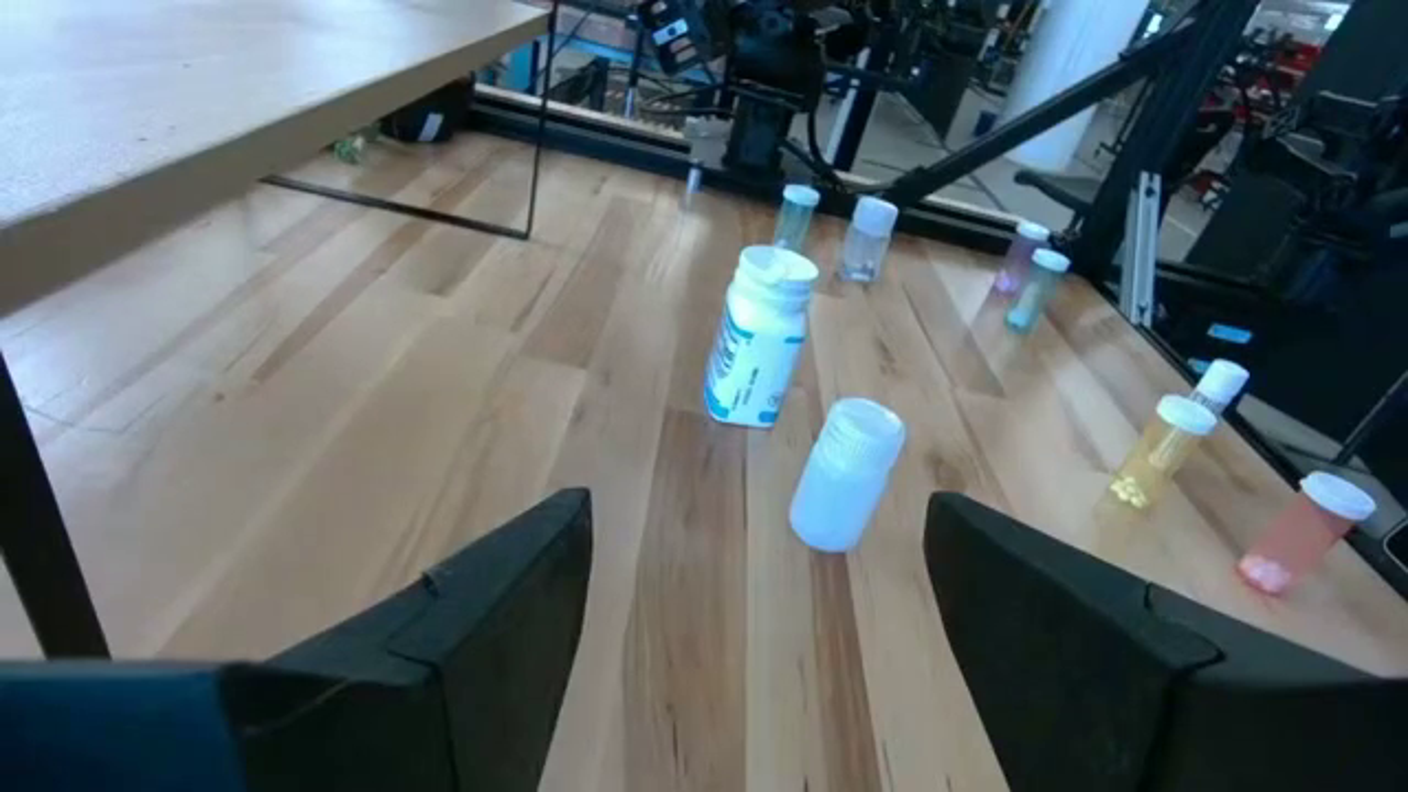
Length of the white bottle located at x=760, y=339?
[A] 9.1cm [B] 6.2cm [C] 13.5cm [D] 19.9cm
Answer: A
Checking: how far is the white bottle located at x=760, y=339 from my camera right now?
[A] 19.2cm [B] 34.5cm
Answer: B
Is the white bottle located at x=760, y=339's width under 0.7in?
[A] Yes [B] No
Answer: B
